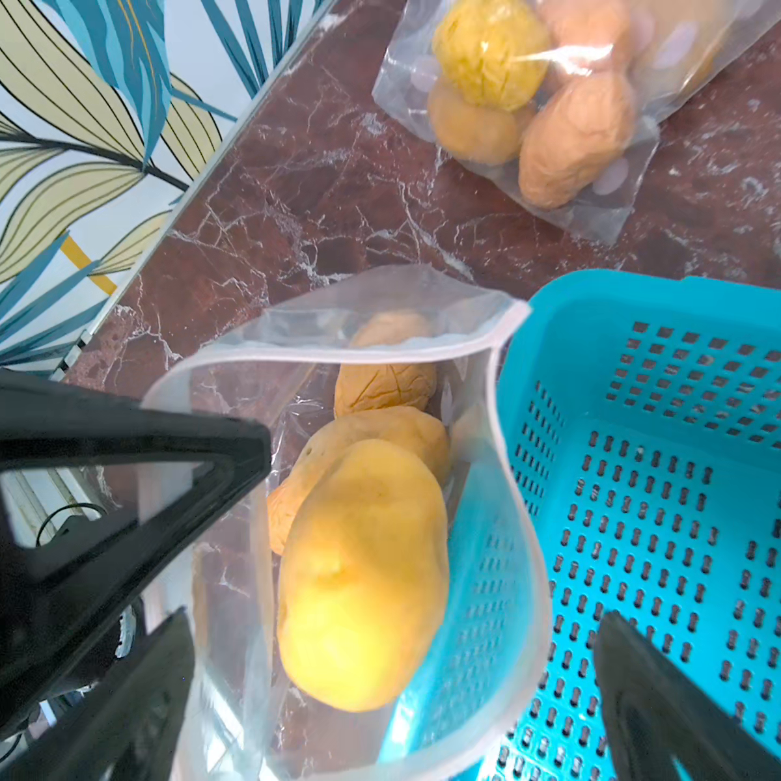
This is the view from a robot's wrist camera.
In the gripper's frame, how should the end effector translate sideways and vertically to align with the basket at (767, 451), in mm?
207 millimetres right; 51 millimetres down
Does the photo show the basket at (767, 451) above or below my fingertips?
above
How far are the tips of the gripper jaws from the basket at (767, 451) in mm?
256 millimetres
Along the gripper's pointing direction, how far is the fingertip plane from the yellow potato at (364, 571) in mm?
46 millimetres
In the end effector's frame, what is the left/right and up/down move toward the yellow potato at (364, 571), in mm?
10 millimetres left; 33 millimetres down
